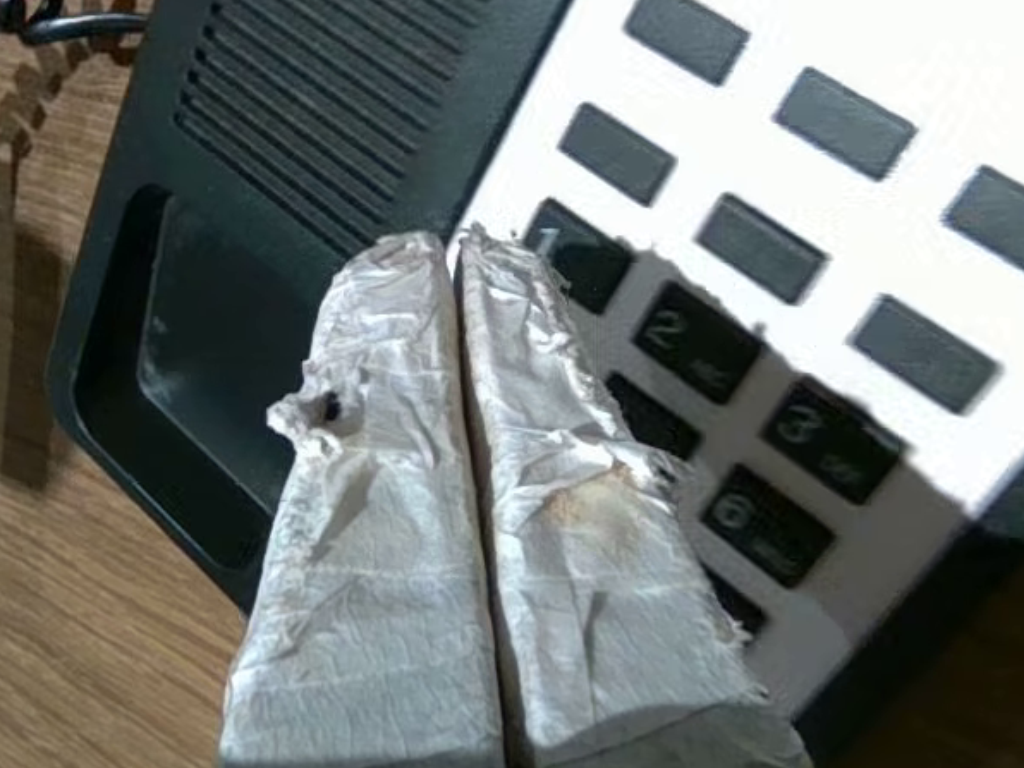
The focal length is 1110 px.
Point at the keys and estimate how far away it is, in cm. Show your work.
Location: (761, 246)
Edge pixels: (709, 217), (809, 281)
Span in the image = sqrt((809 - 709)**2 + (281 - 217)**2) = 119 px
Actual span ~ 1.4 cm
Distance = focal length * actual span / span in the image = 1110 * 1.4 / 119 = 13.1 cm
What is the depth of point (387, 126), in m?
0.163
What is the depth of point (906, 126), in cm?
12.0
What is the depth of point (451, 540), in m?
0.084
